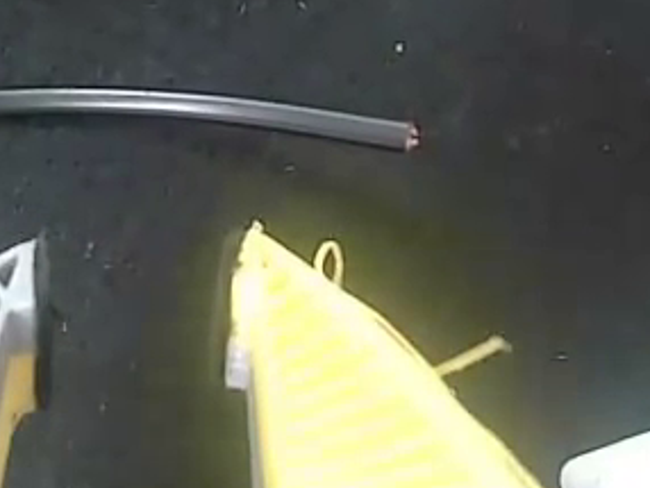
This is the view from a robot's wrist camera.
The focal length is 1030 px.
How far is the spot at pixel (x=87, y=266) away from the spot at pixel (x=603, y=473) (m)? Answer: 0.086m
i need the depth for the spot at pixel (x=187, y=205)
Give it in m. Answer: 0.176m
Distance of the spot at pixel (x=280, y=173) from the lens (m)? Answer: 0.181m
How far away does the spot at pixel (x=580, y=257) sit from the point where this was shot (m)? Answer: 0.191m
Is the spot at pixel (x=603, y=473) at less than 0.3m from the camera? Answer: yes
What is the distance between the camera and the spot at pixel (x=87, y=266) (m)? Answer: 0.169m
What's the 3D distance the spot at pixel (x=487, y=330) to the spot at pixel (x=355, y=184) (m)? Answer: 0.032m
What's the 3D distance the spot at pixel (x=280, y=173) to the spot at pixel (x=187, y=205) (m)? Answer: 0.018m
